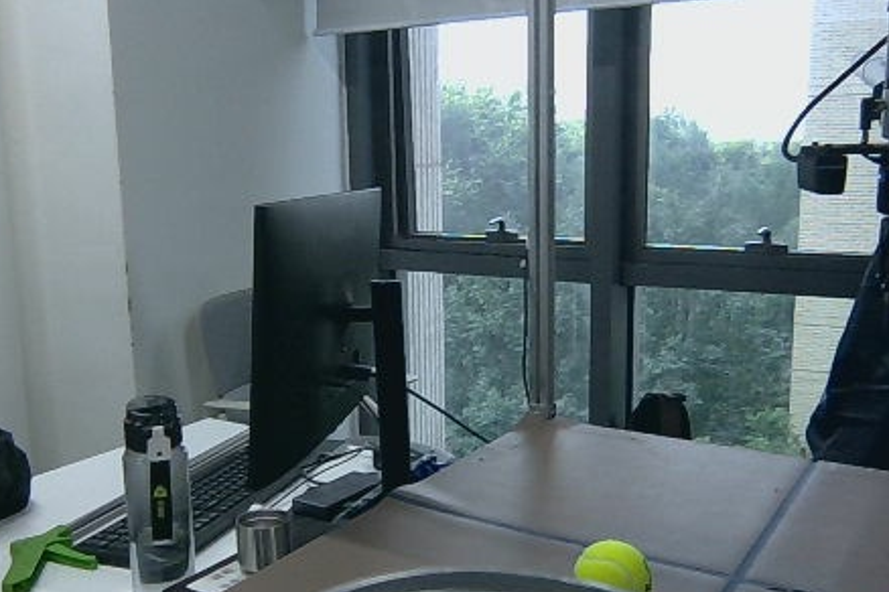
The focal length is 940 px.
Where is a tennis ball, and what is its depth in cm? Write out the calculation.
Pixel: (609, 562)
Endpoints: (580, 555), (649, 572)
Size in pixels = sqrt((649 - 580)^2 + (572 - 555)^2) = 71 px
True size: about 5.9 cm
Depth = focal length * true size / size in pixels = 940 * 5.9 / 71 = 78.1 cm
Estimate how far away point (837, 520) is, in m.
1.03
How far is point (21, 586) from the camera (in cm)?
109.3
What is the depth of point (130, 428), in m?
1.01
